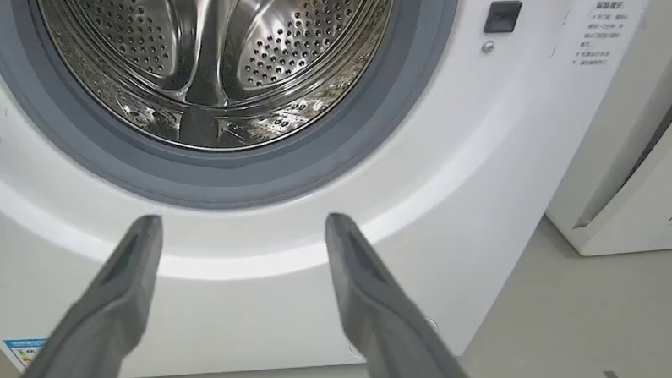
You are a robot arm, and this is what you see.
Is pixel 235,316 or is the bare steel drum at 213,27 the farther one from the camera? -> the bare steel drum at 213,27
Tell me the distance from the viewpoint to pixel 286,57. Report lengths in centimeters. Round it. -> around 71cm
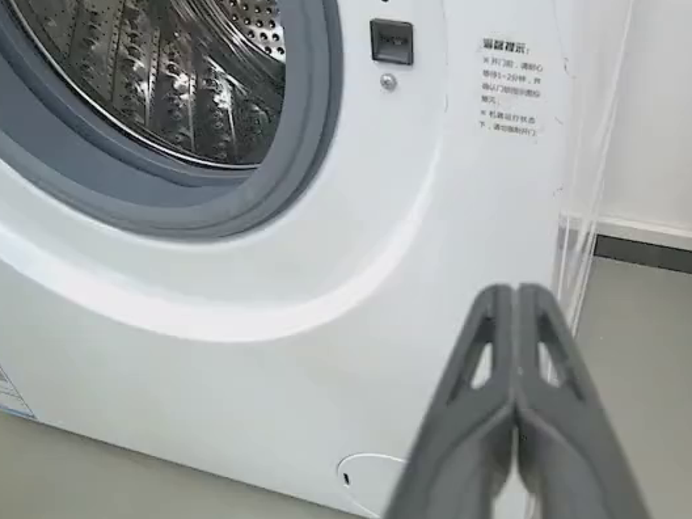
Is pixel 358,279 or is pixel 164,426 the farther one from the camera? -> pixel 164,426
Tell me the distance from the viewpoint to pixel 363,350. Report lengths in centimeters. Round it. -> around 47cm
